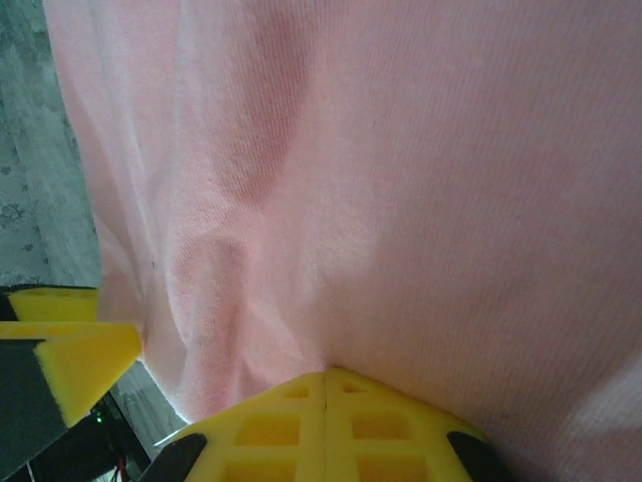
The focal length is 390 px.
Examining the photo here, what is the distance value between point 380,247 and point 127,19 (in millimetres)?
98

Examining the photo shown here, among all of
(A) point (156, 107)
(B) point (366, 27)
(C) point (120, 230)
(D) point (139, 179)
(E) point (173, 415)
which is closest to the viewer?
(B) point (366, 27)

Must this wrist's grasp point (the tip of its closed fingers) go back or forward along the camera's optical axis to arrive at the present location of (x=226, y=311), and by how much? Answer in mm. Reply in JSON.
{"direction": "forward", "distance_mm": 19}

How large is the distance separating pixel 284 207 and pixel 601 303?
0.199ft

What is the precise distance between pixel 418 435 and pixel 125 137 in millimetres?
127

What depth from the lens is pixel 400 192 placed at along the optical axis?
64mm

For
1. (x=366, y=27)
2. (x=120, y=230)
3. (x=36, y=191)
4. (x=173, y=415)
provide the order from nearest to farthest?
(x=366, y=27), (x=120, y=230), (x=173, y=415), (x=36, y=191)

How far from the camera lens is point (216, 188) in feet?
0.311

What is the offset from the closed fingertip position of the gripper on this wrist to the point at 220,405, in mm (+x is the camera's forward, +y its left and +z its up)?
(34, 34, -18)

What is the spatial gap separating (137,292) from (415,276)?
0.138 metres

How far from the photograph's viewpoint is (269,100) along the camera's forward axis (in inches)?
3.05

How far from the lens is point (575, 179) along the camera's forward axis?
0.048 m

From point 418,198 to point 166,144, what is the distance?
0.084 meters

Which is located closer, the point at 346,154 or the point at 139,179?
the point at 346,154

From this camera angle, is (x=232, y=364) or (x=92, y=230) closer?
(x=232, y=364)

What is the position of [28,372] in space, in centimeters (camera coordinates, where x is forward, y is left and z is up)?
(13.9, 10.5, -4.7)

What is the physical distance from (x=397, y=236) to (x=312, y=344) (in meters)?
0.038

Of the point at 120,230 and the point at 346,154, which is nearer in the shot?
the point at 346,154

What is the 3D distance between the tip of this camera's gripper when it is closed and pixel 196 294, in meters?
0.049

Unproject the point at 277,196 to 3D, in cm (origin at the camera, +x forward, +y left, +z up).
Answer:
(9.0, 1.0, 1.0)

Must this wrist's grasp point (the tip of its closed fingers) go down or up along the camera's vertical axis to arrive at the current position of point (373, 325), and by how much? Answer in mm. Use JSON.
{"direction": "up", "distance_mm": 19}

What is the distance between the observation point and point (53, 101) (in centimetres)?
25.7

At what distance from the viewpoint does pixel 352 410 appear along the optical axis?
72 millimetres

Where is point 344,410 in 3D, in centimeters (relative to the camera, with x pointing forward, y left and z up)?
(7.2, -0.4, -3.1)

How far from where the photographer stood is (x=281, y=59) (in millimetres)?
73

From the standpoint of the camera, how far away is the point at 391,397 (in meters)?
0.076

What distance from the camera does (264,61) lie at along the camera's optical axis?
0.243 feet
